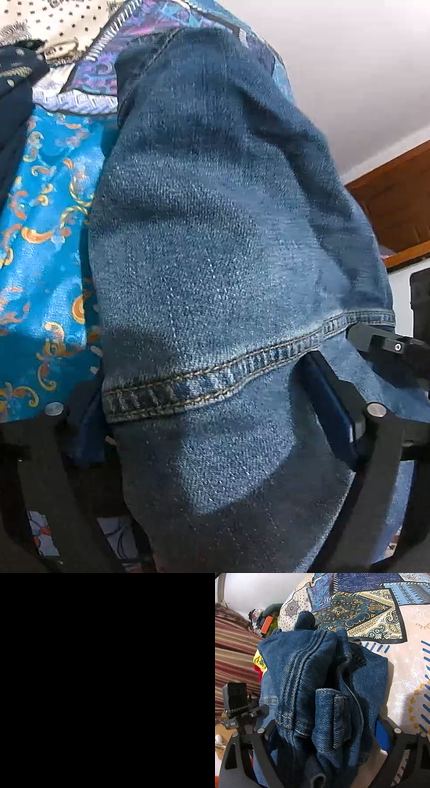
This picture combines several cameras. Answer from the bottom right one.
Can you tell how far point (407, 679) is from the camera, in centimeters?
7.9 centimeters
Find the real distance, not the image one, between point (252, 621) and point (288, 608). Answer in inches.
58.8 inches
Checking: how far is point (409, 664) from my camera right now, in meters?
0.078 meters
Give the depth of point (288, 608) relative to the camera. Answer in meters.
0.423 meters
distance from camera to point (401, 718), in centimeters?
7.7 centimeters
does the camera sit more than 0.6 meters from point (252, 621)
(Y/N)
Y
